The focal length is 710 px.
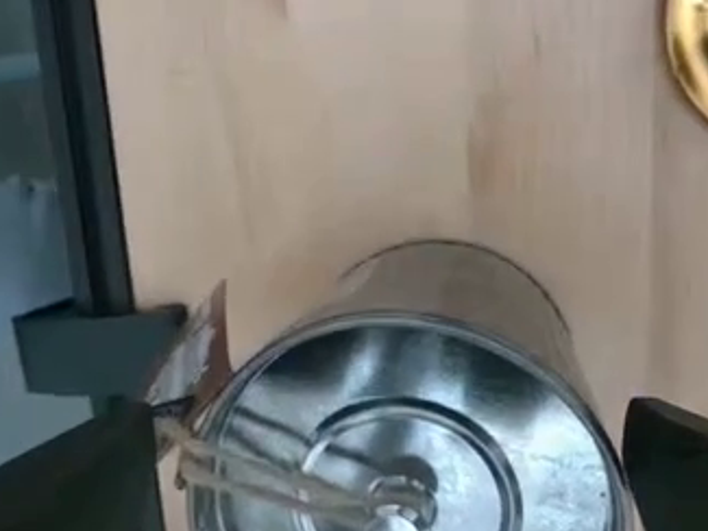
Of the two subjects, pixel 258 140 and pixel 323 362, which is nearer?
pixel 323 362

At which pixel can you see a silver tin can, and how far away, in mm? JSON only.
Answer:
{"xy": [388, 490], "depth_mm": 112}

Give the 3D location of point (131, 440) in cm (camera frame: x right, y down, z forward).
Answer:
(-2.9, 2.3, 9.1)

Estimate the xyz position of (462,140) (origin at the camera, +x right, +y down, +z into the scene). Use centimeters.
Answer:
(2.9, -3.3, 19.1)

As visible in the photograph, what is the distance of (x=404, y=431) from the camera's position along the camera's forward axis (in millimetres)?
112

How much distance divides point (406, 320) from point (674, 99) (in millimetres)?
111

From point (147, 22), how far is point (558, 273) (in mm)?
134

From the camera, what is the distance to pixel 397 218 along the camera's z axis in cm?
19.8

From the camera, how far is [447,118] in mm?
191

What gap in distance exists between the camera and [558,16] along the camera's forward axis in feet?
0.595

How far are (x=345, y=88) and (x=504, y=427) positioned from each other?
0.377ft

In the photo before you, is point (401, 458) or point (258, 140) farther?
point (258, 140)

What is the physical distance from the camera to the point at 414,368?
0.111m

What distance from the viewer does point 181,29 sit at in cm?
20.0

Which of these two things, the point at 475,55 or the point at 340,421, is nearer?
the point at 340,421

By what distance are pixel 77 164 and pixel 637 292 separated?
164 millimetres

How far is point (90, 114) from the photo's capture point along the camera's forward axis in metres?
0.209

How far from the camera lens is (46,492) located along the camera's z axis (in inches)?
2.82
